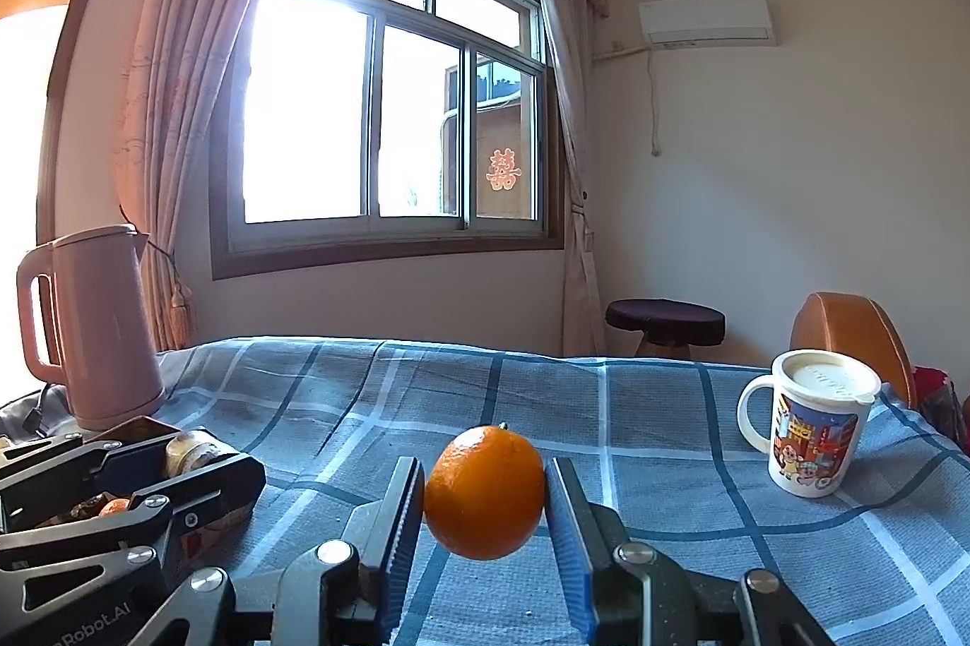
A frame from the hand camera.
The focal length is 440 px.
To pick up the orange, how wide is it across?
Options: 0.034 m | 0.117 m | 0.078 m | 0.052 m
0.034 m
